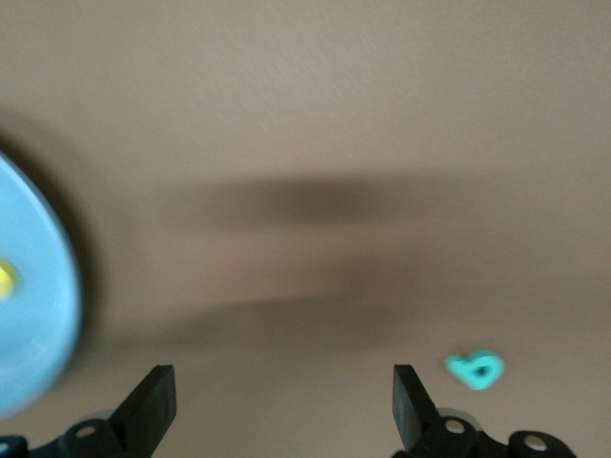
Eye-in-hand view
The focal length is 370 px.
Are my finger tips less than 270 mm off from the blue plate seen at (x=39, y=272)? Yes
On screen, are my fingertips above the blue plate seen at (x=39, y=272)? No
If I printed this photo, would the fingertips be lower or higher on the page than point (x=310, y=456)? Higher
